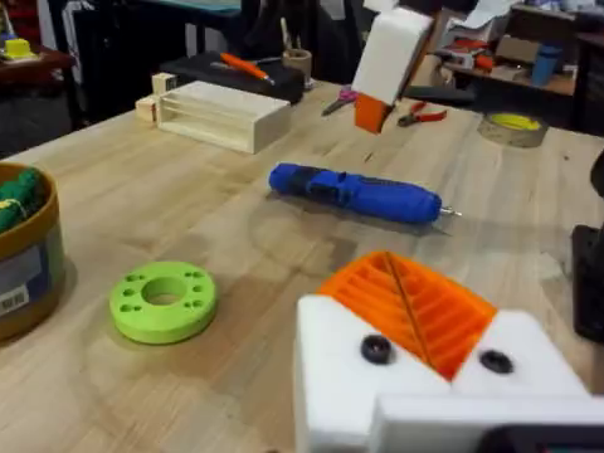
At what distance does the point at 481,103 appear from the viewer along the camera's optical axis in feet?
6.602

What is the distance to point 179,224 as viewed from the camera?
50.4cm

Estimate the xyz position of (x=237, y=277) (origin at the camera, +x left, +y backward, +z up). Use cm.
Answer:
(6.3, -43.7, -4.9)

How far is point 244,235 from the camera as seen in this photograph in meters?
0.495

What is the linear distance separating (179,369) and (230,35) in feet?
5.158

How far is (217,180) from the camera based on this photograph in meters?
0.601

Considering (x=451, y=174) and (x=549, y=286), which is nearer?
(x=549, y=286)

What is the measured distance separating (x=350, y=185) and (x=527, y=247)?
21.0 centimetres

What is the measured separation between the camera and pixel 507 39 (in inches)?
78.98

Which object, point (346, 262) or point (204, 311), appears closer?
point (204, 311)

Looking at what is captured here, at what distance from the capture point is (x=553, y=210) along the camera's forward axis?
608mm

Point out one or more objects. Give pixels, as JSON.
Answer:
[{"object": "green ring-shaped disc", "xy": [164, 302]}]

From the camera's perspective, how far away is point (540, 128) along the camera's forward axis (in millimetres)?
791

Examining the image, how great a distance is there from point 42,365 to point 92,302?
7.1 cm

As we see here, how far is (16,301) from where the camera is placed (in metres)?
0.330

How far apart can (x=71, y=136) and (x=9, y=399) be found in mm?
481

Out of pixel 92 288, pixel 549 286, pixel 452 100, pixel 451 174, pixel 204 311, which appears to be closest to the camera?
pixel 204 311

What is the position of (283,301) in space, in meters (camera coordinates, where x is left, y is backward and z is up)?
(0.017, -0.414, -0.068)
